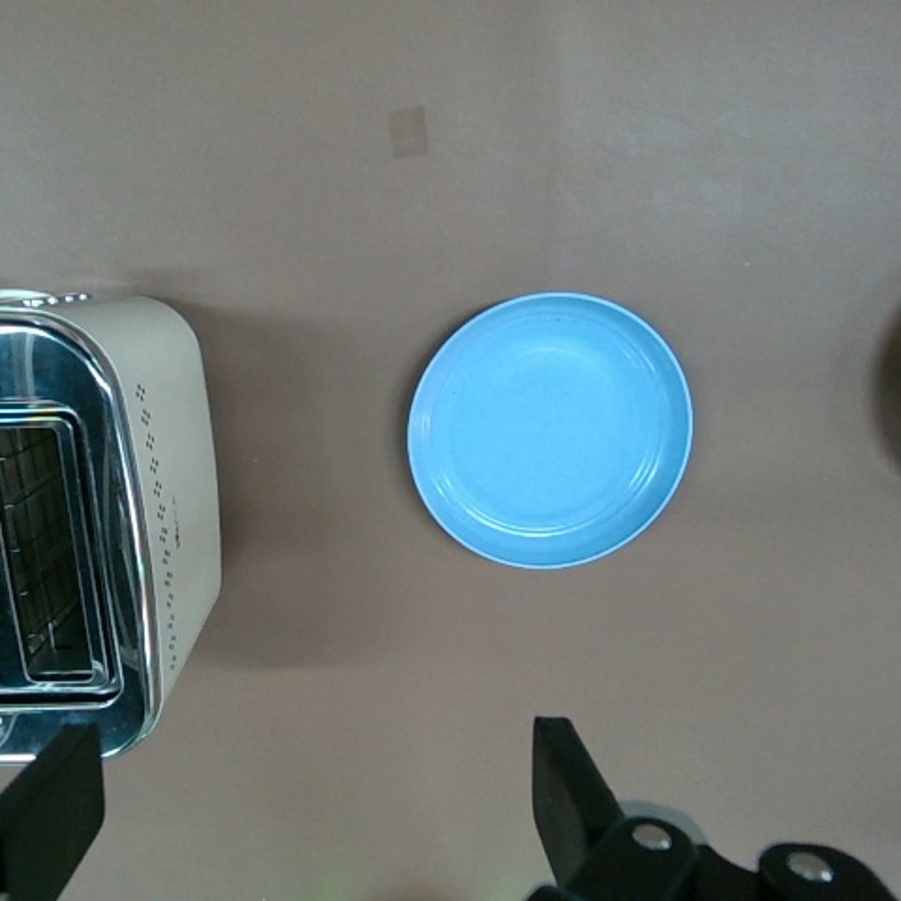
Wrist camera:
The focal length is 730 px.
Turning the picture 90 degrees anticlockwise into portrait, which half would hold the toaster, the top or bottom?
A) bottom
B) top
A
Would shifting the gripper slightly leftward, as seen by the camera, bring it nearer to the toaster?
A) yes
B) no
A
